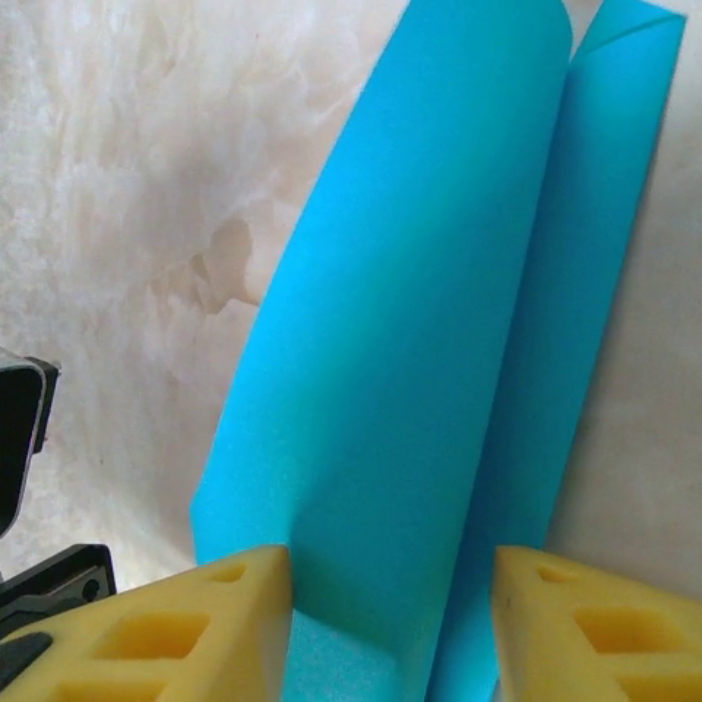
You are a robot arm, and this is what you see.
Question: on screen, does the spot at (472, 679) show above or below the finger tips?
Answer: Below.

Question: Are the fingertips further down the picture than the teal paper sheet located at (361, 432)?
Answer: Yes.

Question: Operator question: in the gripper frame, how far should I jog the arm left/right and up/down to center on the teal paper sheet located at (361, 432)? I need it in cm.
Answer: Left: 0.5 cm, up: 2.3 cm.

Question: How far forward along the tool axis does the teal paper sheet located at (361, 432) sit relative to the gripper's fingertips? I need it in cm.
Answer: 0.7 cm.

